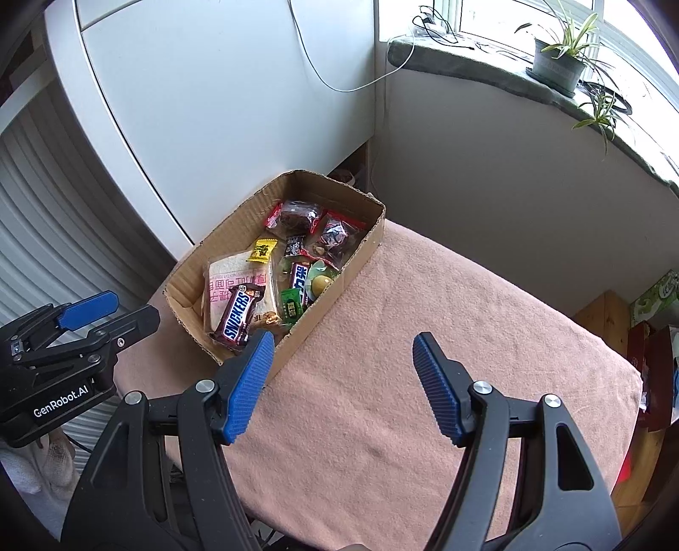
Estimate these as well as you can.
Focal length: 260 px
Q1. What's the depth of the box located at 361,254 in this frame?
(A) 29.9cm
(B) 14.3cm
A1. (A) 29.9cm

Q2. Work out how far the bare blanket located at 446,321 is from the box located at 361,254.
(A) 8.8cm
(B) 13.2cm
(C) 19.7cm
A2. (B) 13.2cm

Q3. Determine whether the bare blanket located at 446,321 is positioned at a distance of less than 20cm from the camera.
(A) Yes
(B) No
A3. (B) No

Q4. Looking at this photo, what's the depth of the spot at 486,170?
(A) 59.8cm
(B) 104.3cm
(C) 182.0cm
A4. (A) 59.8cm

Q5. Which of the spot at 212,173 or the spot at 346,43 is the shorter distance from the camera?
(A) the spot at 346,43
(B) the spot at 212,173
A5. (B) the spot at 212,173

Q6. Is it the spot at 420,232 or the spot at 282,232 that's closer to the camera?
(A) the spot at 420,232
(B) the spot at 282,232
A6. (B) the spot at 282,232

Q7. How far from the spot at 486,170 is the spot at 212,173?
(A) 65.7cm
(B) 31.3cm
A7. (A) 65.7cm

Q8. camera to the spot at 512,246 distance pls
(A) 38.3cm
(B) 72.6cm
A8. (B) 72.6cm

